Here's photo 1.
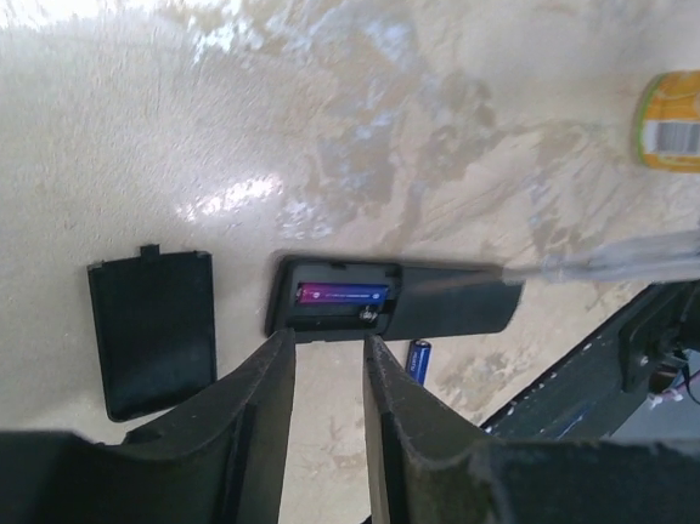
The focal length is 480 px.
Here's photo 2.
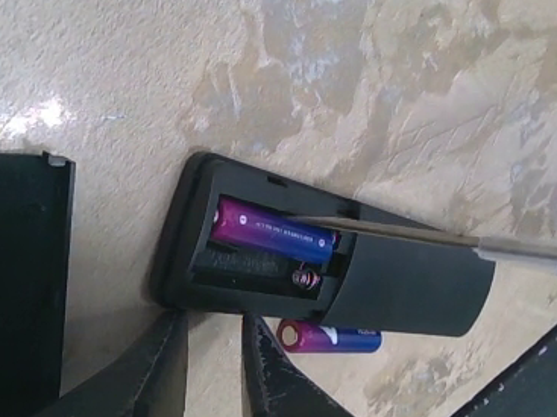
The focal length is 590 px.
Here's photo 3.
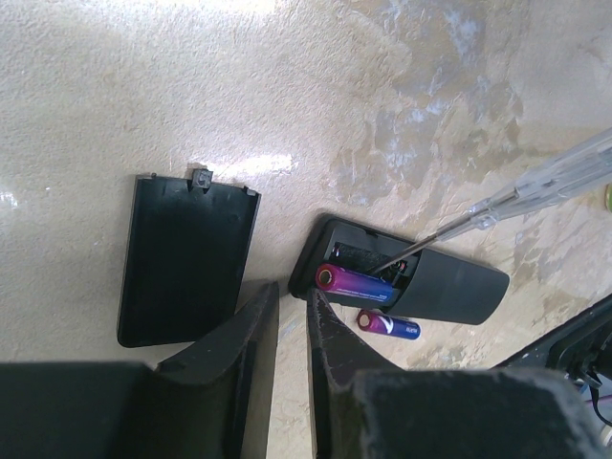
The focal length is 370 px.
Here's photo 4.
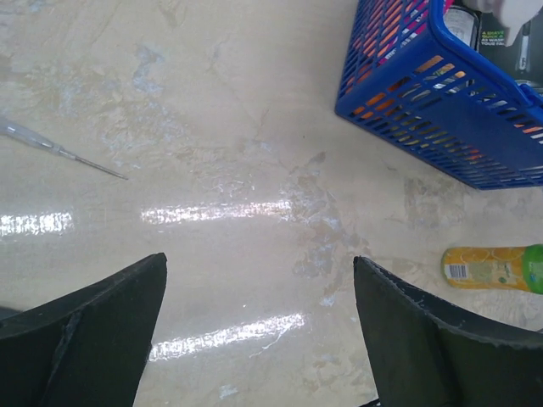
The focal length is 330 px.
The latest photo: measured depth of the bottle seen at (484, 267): 461mm
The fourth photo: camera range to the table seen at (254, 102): 424mm
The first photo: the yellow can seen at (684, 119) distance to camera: 288mm
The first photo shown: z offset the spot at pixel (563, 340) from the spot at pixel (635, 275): 204mm
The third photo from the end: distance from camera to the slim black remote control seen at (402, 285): 194mm
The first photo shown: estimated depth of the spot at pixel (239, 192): 171mm
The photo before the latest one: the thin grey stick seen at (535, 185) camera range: 112mm
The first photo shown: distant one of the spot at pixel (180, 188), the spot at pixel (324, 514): the spot at pixel (324, 514)
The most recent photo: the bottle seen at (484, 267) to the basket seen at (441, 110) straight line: 233mm
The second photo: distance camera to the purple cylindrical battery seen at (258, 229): 142mm
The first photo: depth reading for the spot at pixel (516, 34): 228mm
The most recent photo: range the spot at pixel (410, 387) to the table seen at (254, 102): 389mm
